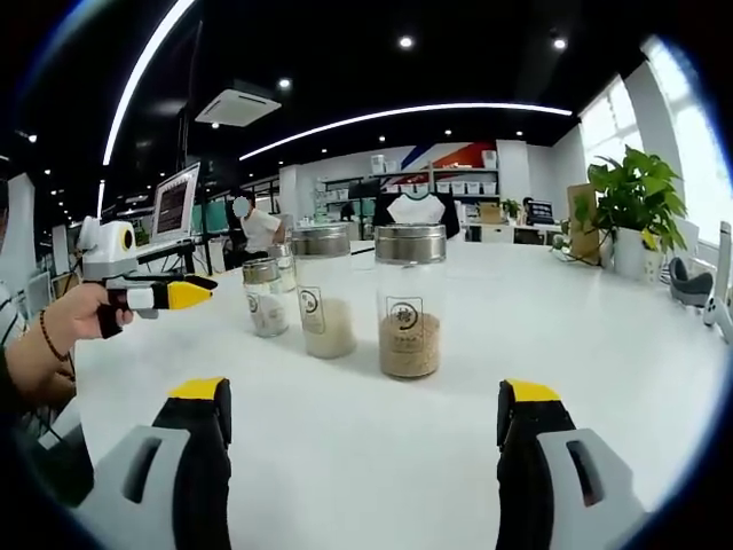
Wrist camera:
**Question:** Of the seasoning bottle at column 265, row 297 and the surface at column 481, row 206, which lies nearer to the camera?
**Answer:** the seasoning bottle at column 265, row 297

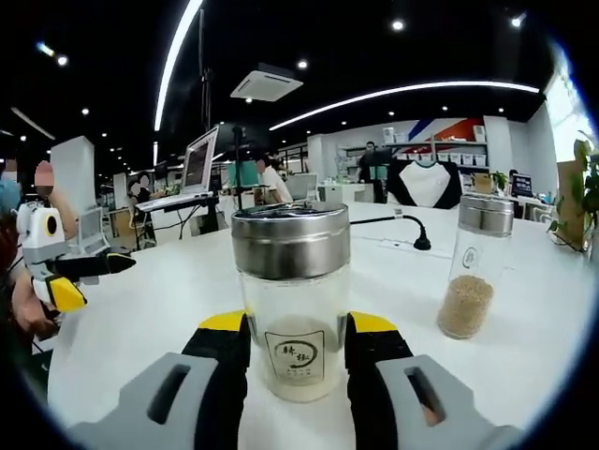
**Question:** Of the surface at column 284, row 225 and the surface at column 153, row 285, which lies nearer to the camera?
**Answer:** the surface at column 284, row 225

